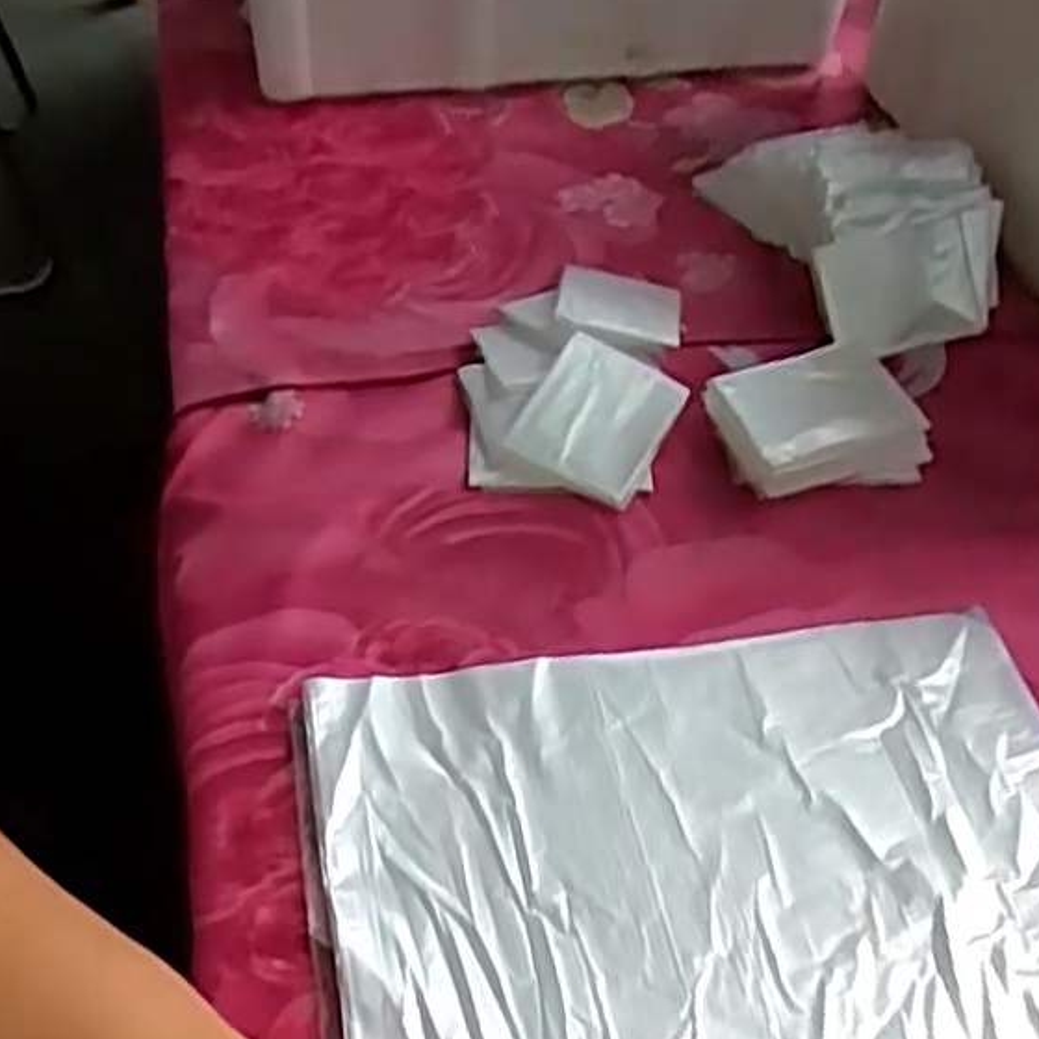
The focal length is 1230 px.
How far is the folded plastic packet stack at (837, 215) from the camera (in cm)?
70.3
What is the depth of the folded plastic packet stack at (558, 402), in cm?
62.9
